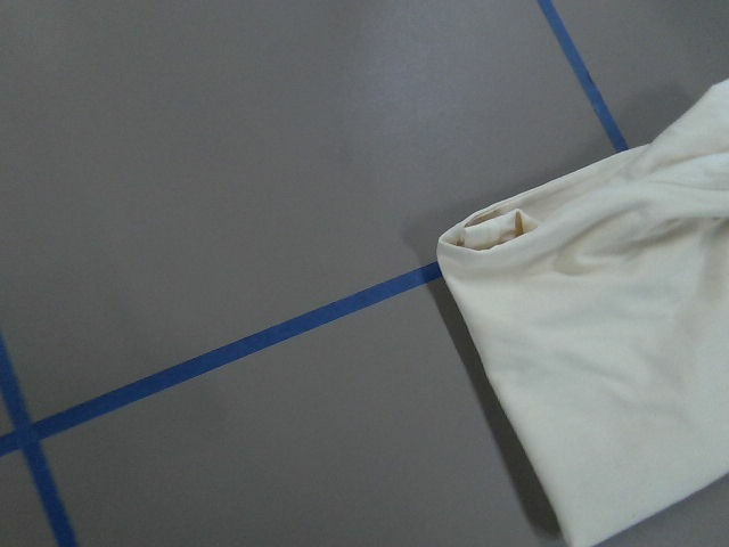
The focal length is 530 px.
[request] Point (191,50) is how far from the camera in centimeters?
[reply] 32.8cm
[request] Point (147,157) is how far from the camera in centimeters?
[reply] 31.3cm
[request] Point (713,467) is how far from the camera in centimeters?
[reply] 31.6cm
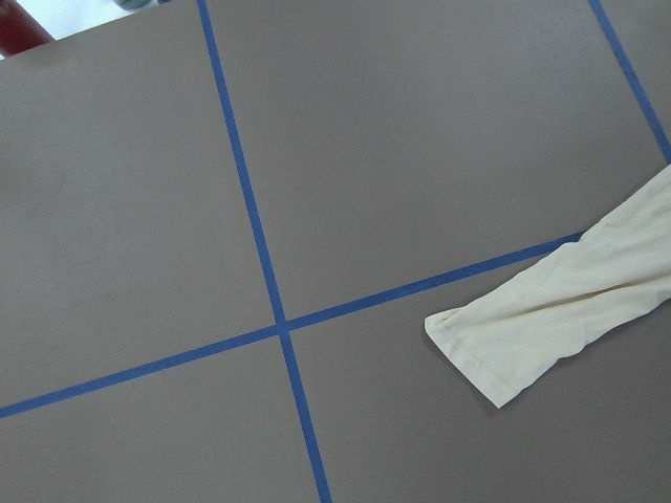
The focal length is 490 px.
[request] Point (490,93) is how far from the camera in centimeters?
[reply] 49.5cm
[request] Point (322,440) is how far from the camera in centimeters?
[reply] 43.7cm
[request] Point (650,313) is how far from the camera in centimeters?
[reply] 43.1cm
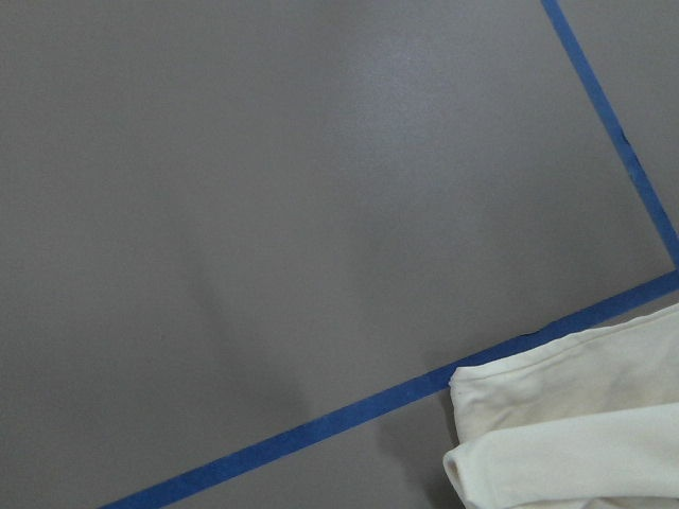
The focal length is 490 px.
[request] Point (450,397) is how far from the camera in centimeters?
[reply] 23.8cm
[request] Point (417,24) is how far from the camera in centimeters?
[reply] 27.6cm
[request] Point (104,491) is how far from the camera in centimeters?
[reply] 21.2cm
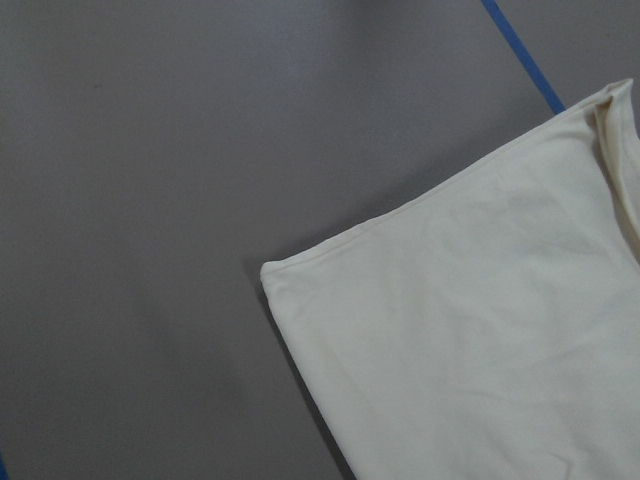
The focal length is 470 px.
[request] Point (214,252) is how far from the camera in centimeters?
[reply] 27.3cm
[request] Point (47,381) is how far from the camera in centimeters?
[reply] 24.7cm
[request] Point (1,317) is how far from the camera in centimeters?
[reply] 25.3cm
